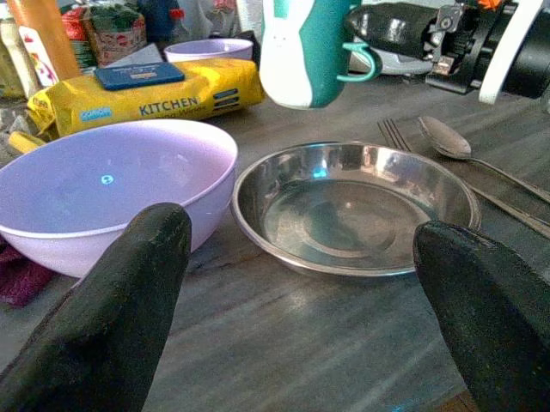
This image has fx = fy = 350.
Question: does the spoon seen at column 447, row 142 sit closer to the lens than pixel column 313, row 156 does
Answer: no

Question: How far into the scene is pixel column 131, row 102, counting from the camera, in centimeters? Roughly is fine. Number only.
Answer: 35

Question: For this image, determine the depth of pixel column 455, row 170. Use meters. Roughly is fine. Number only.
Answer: 0.30

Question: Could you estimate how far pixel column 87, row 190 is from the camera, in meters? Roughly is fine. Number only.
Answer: 0.22

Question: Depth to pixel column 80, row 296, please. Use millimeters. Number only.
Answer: 61

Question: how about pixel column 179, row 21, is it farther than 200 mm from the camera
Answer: yes

